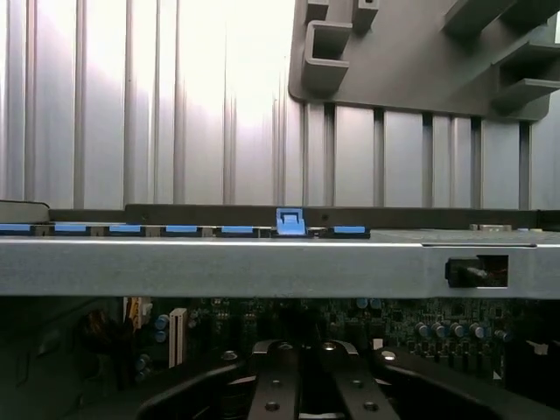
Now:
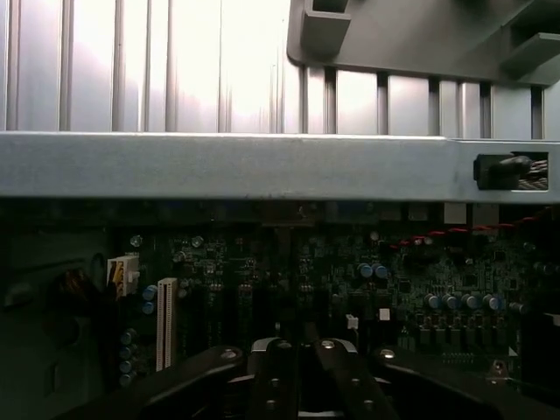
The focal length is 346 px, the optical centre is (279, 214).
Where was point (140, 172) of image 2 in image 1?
[167, 276]
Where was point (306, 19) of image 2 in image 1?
[306, 65]
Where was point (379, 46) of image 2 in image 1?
[375, 85]
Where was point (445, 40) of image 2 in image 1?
[439, 79]
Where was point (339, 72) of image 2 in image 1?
[337, 107]
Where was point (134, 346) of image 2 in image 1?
[148, 370]
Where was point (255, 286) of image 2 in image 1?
[258, 316]
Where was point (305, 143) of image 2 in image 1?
[306, 251]
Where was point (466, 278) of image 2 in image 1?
[455, 308]
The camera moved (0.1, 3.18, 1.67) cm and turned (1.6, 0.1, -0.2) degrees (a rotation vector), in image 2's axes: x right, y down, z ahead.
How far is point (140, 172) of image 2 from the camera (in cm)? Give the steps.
Match in image 1: (167, 276)
Lens distortion: small
Without the rotation = (167, 276) rotated by (-1.6, -0.1, 0.2) degrees = (165, 286)
Parallax in y = 286 − 172 = 114 px
Pixels from centre = 286 − 214 = 72 px
Depth = (focal length × move down − pixels from centre × move ahead) / parallax = (346 × 3.18 − 72 × 1.67) / 114 = (1100.28 − 120.24) / 114 = 980.04 / 114 = 8.6 cm
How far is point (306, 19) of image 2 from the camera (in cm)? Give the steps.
Match in image 1: (306, 65)
Lens distortion: small
Without the rotation = (306, 65) rotated by (-1.6, -0.1, 0.2) degrees = (306, 76)
Parallax in y = 76 − 19 = 57 px
Pixels from centre = 76 − 214 = -138 px
Depth = (focal length × move down − pixels from centre × move ahead) / parallax = (346 × 3.18 − (-138) × 1.67) / 57 = (1100.28 − (-230.46)) / 57 = 1330.74 / 57 = 23.3 cm
